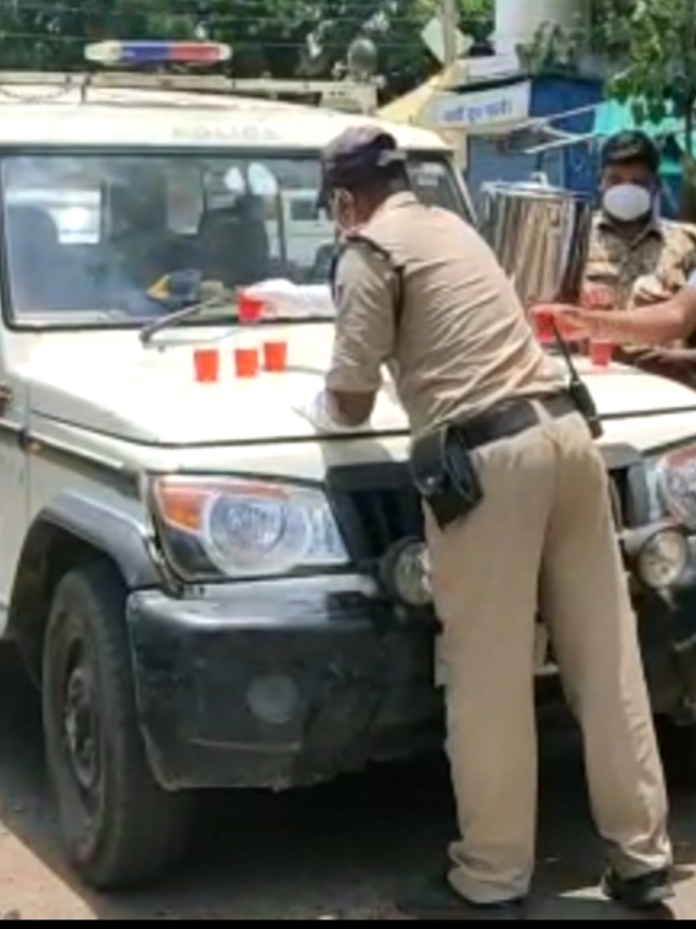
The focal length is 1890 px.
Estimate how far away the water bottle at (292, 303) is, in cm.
534.4
